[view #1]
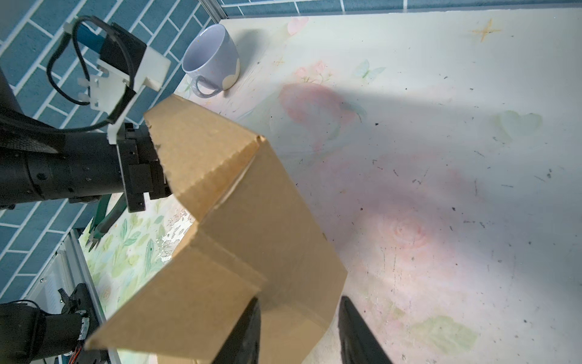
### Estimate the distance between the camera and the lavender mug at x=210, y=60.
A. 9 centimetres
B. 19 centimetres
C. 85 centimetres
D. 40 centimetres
D

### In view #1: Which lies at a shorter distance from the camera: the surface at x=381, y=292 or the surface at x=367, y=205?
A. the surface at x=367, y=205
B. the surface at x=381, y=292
B

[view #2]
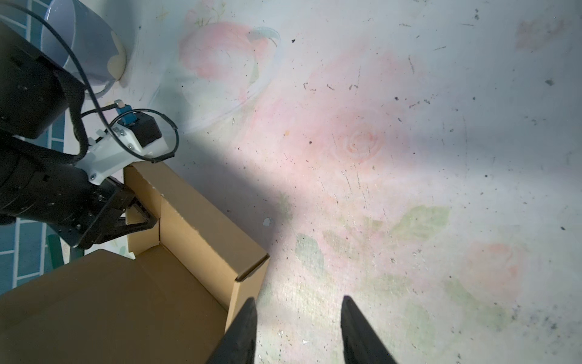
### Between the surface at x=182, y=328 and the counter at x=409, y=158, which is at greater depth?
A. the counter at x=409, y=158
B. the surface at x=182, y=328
B

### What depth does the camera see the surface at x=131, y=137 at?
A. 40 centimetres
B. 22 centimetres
B

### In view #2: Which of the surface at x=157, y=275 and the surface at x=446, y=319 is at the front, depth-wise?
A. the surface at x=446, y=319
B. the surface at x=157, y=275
A

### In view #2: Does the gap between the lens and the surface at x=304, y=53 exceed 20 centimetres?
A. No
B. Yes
B

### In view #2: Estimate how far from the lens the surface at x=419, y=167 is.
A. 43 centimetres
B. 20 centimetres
B

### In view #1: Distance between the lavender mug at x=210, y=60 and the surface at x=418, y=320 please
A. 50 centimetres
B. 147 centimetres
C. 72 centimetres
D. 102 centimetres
A

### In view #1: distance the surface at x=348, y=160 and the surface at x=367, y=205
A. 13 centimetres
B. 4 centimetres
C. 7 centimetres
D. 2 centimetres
C

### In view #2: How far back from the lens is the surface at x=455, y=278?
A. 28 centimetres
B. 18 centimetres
B

